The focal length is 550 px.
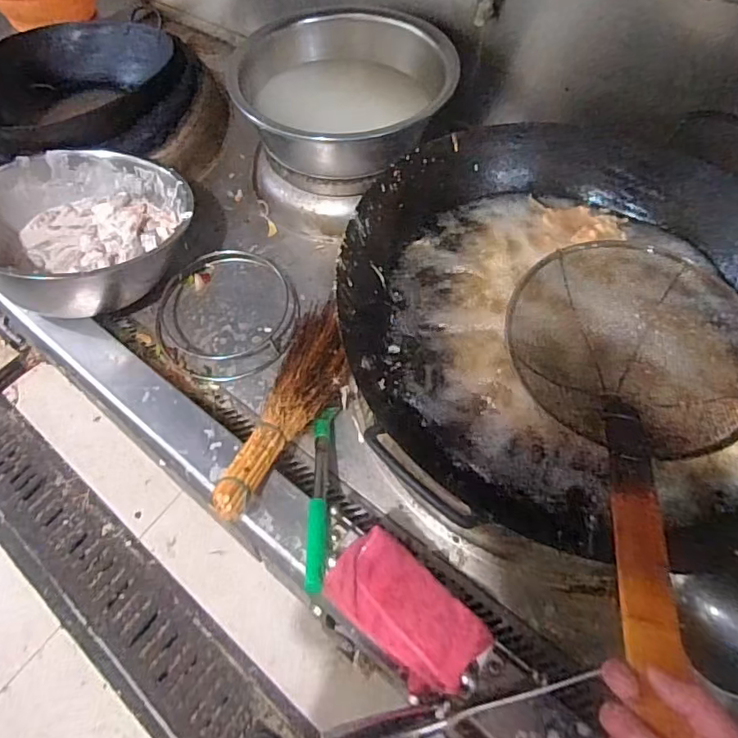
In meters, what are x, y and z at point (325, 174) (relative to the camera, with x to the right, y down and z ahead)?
(-0.086, -0.371, 0.985)

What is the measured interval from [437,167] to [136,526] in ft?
4.210

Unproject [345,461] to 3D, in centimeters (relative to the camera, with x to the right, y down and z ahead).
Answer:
(-4.5, 13.1, 86.7)

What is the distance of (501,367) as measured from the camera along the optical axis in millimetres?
723

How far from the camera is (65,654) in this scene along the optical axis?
1.397 meters

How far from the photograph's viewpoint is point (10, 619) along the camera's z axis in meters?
1.409

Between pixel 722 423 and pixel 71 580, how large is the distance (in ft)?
4.930

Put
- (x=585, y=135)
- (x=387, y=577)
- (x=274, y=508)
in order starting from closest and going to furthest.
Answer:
(x=387, y=577) → (x=274, y=508) → (x=585, y=135)

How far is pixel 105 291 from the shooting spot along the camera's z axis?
86.9cm

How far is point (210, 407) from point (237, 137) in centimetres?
68.2

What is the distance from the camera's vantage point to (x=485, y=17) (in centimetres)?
93.8

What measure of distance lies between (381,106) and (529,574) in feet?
2.803

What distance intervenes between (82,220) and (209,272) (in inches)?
11.02

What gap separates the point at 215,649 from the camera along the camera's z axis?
1439 mm

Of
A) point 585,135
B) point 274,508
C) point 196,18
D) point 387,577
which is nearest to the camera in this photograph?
point 387,577

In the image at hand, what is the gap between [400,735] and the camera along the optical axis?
618 mm

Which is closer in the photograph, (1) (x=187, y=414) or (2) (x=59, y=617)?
(1) (x=187, y=414)

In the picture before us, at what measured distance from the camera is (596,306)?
75.0 cm

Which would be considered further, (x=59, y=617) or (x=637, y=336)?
(x=59, y=617)

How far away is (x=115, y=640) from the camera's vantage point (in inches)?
56.16

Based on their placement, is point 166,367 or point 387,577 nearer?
point 387,577

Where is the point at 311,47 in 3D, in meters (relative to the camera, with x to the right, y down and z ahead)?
(-0.113, -0.632, 0.981)

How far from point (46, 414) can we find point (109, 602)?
61.0 centimetres
